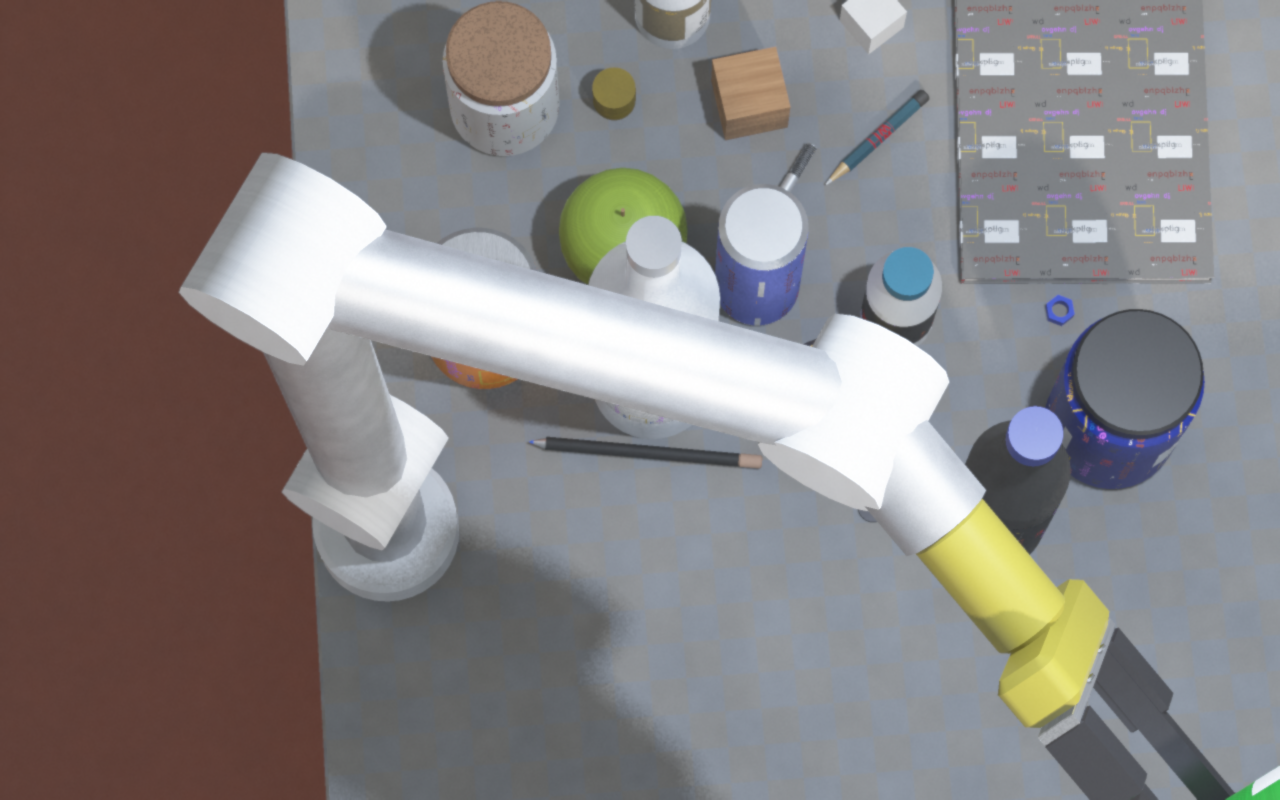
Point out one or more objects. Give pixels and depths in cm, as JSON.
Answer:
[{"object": "pencil", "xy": [880, 134], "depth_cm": 225.3}, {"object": "pen", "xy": [649, 452], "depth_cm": 220.4}]

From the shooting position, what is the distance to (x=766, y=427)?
1706 mm

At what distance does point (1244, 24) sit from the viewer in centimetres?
227.9

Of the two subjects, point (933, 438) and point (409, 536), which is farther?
point (409, 536)

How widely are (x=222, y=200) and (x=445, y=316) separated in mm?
1526

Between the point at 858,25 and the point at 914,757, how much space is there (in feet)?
1.509

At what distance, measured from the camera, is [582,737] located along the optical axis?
2.170 metres

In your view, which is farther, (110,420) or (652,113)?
(110,420)

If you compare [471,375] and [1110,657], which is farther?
[471,375]

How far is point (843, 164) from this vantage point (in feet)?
7.378

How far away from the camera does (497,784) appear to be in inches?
85.17

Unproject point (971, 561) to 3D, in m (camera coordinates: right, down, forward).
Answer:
(0.160, 0.078, 1.732)

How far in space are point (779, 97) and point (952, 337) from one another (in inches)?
7.24

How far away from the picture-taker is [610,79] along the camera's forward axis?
2.245 meters

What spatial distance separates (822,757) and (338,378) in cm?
54.1

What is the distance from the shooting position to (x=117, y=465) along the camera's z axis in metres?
3.072

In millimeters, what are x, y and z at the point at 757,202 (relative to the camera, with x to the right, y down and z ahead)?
(69, -116, 2111)

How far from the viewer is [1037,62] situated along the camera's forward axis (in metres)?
2.259
